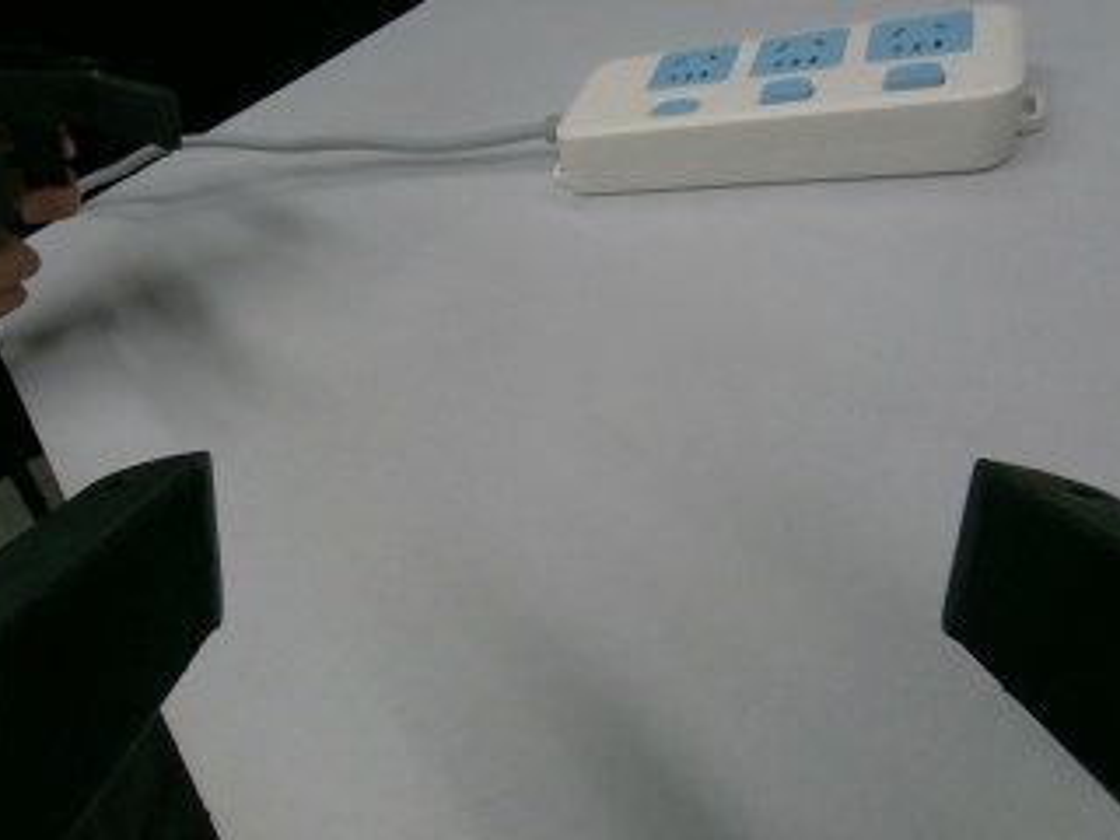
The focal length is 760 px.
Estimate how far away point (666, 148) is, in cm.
29.5
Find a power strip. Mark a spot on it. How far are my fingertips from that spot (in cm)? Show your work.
Where the fingertips would meet: pixel (562, 463), depth: about 11.2 cm
Power strip: pixel (876, 96), depth: about 25.5 cm
Forward = object depth - fingertip depth = 25.5 - 11.2 = 14.3 cm
Right of the fingertips: about 11.7 cm
Down from the fingertips: about -11.5 cm
Distance = sqrt(forward^2 + right^2 + down^2) = sqrt(14.3^2 + 11.7^2 + (-11.5)^2) = 21.8 cm
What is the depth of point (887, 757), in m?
0.150
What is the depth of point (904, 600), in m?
0.170
